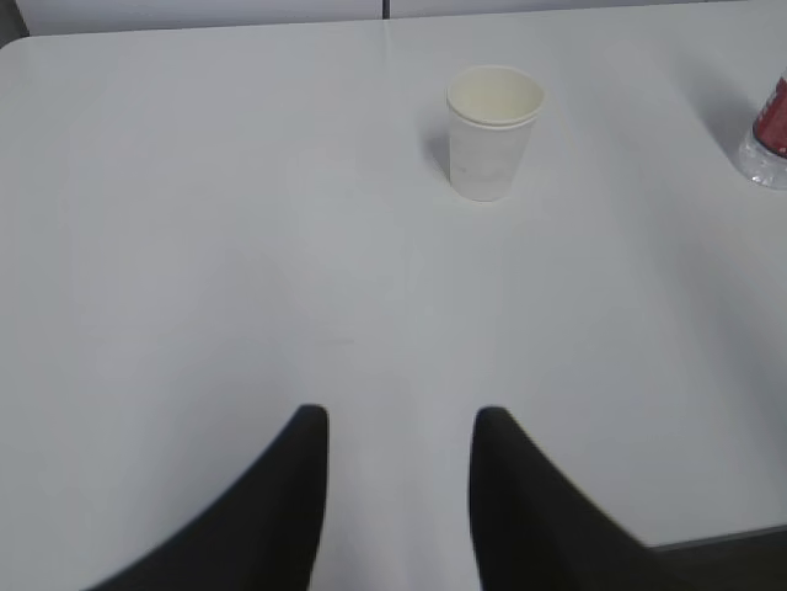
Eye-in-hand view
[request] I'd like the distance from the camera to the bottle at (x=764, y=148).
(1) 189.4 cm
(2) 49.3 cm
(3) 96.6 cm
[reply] (2) 49.3 cm
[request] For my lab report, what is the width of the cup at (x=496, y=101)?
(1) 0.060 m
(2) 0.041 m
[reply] (1) 0.060 m
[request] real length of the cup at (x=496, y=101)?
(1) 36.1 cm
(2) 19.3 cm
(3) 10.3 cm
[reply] (3) 10.3 cm
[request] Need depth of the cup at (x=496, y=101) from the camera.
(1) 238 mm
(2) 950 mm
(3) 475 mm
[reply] (3) 475 mm
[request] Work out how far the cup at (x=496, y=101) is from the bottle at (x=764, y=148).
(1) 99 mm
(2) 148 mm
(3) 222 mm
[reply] (3) 222 mm
